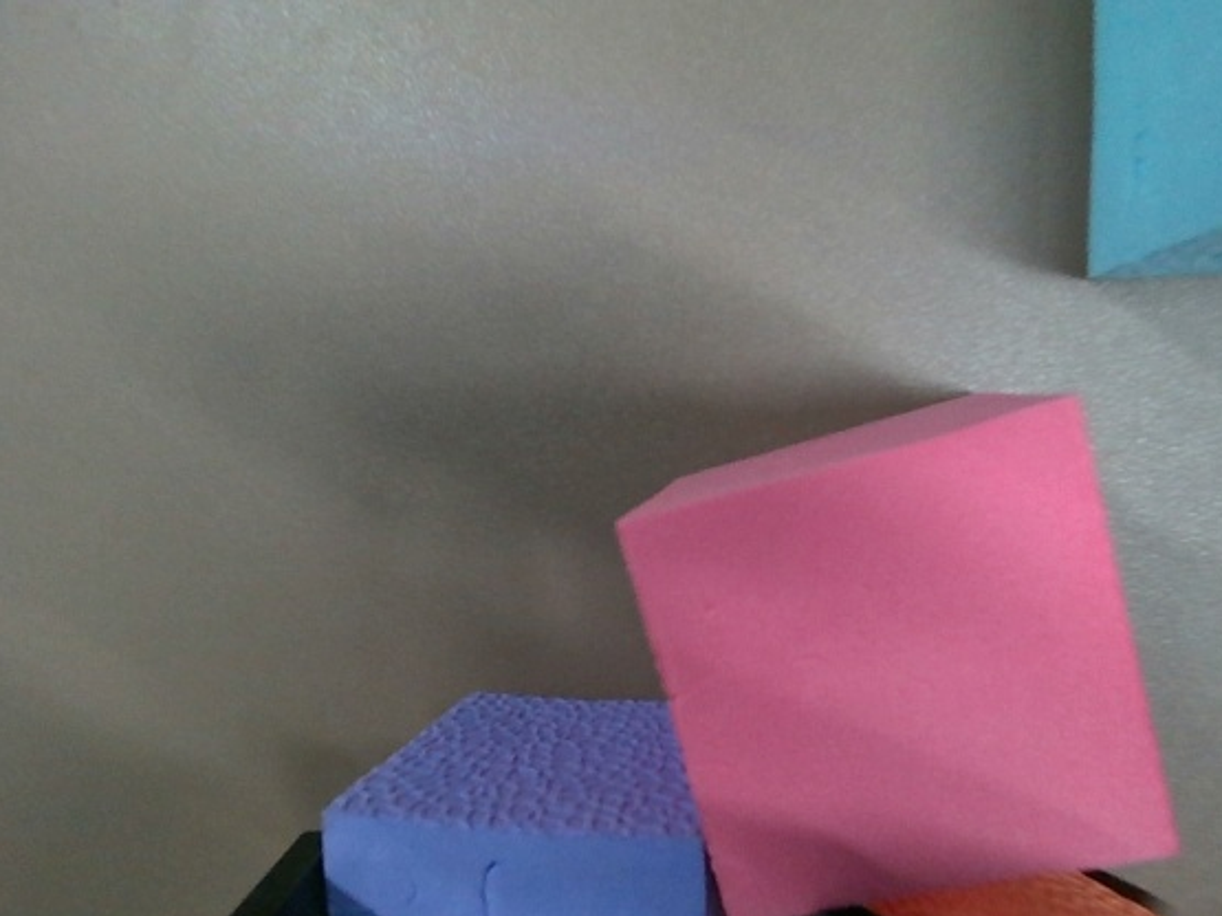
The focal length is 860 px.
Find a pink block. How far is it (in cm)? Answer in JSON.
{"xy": [884, 606], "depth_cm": 9.9}
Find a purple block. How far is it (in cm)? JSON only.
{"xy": [527, 908], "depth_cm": 12.3}
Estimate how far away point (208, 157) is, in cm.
17.7
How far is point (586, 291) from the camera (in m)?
0.17
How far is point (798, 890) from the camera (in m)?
0.11
